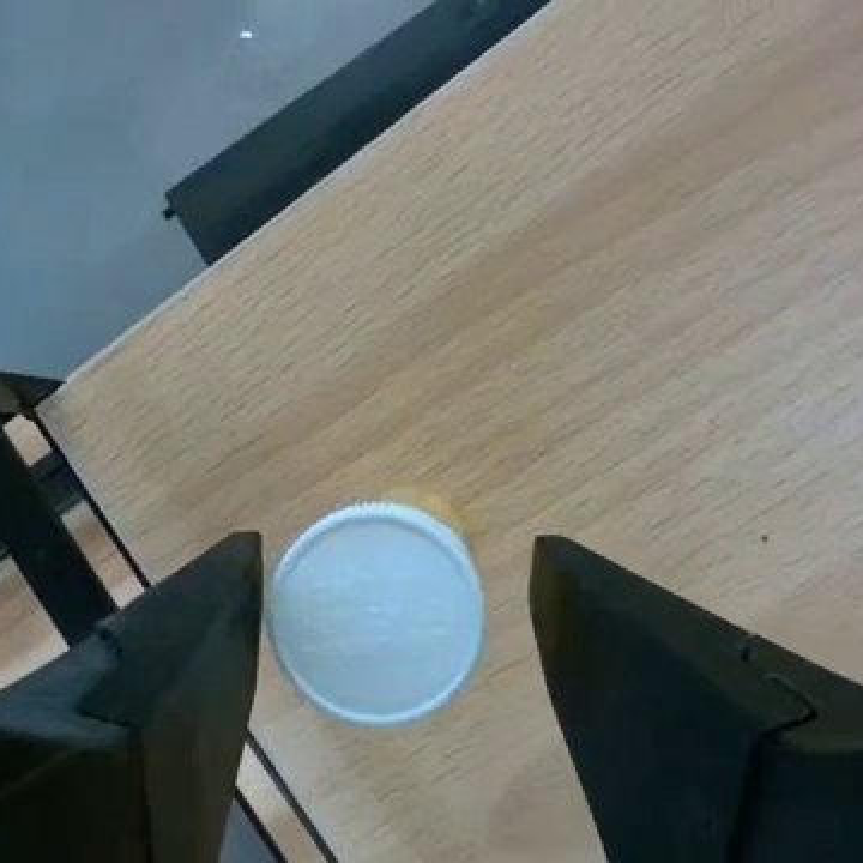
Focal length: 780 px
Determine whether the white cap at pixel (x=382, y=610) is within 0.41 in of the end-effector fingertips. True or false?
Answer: False
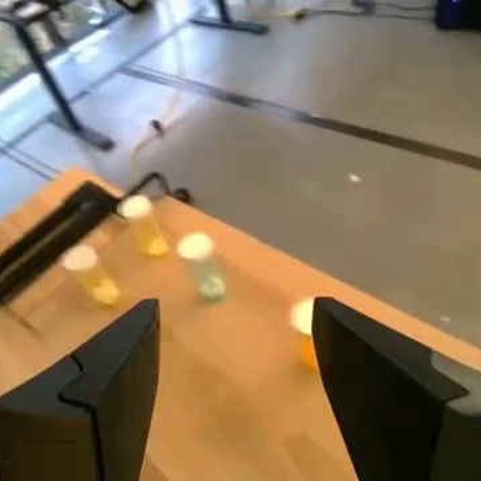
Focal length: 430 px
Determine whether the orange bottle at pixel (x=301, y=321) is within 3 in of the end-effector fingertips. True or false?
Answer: False
